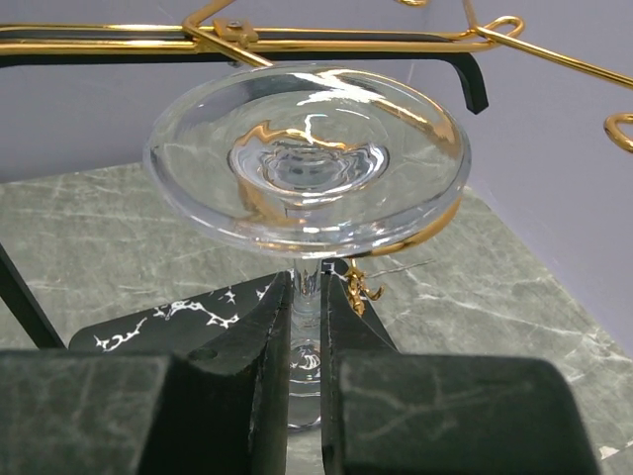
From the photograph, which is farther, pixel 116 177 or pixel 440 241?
pixel 116 177

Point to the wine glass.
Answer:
[308, 159]

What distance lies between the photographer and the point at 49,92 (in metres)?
0.48

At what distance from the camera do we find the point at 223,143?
0.13 metres

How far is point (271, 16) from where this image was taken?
0.51 metres

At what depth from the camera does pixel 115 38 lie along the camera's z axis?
0.479 feet

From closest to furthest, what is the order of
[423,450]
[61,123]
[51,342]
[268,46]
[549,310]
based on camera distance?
[423,450]
[268,46]
[51,342]
[549,310]
[61,123]

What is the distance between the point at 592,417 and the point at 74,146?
0.67 m

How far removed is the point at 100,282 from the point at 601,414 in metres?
0.49

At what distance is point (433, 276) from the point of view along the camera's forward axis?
428 mm

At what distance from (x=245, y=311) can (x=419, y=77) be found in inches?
18.77

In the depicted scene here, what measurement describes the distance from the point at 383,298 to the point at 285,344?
1.073 ft

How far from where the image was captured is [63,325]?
14.28 inches

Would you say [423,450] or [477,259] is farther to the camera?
[477,259]

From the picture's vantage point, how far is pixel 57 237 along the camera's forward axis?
1.431ft

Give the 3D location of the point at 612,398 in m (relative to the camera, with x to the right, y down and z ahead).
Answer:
(0.257, 0.145, 0.343)

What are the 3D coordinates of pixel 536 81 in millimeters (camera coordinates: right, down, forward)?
(235, -170, 425)

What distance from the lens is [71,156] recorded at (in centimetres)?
54.1
